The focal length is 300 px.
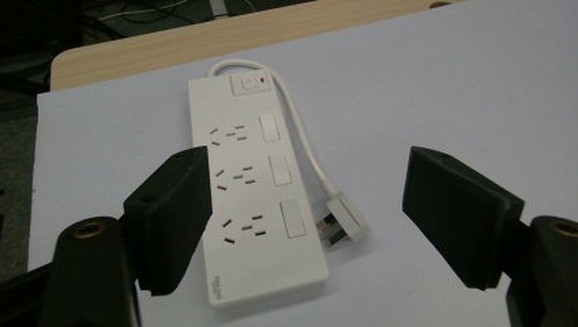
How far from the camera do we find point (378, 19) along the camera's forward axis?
16.70 inches

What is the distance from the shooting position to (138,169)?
0.27 m

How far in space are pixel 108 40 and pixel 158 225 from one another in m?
1.52

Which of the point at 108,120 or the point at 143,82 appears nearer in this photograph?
the point at 108,120

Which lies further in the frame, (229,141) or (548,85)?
(548,85)

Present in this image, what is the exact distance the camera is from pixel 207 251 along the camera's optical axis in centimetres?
21.5

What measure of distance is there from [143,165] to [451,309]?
285 millimetres

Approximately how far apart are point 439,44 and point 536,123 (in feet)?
0.47

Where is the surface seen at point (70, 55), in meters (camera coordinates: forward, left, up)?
(0.372, 0.277, 0.138)

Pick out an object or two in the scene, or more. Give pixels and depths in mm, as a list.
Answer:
- plug (341, 221): 222 mm
- power strip (255, 198): 236 mm

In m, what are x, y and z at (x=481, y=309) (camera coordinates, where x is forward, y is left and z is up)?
(0.220, -0.144, -0.110)

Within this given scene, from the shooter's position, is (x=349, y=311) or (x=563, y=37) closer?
(x=349, y=311)

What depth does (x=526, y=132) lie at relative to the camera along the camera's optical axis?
0.30 m

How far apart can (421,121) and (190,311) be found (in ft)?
0.91

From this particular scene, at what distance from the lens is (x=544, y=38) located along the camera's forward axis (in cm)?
38.2

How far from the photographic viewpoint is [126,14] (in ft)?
4.50

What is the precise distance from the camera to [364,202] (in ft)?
0.86

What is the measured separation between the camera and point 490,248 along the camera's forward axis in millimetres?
73
